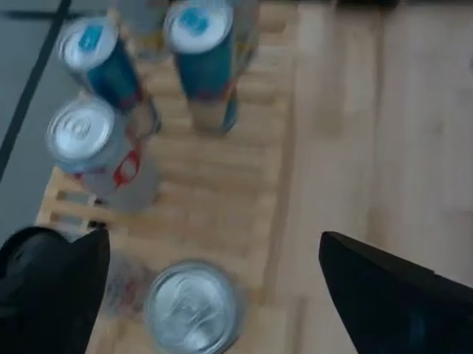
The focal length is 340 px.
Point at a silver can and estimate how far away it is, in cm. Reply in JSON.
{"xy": [194, 311], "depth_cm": 19.8}
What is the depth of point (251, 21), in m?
0.328
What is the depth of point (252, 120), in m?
0.366
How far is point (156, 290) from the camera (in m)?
0.206
